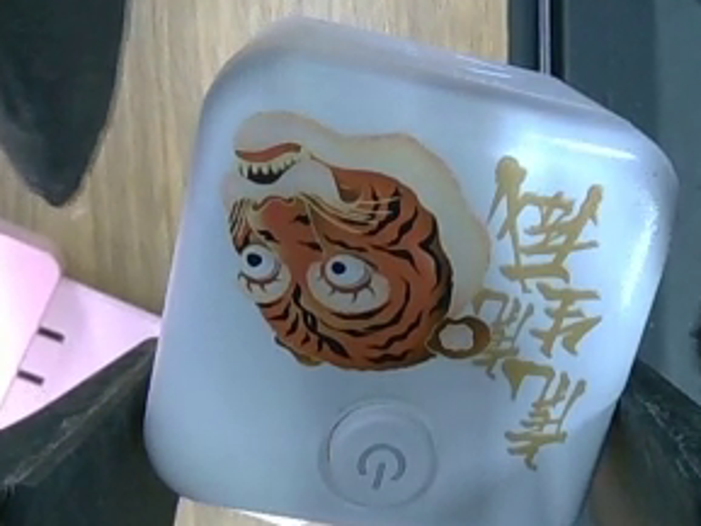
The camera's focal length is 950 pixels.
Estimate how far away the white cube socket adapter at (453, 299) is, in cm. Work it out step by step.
Physical size ≈ 5.5 cm
Opposite edges: (178, 245), (639, 337)
Size in pixels = sqrt((639 - 178)^2 + (337 - 245)^2) = 470 px
Depth = focal length * physical size / size in pixels = 950 * 5.5 / 470 = 11.1 cm
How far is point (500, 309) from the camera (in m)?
0.111
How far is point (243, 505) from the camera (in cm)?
11.8
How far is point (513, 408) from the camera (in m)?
0.115
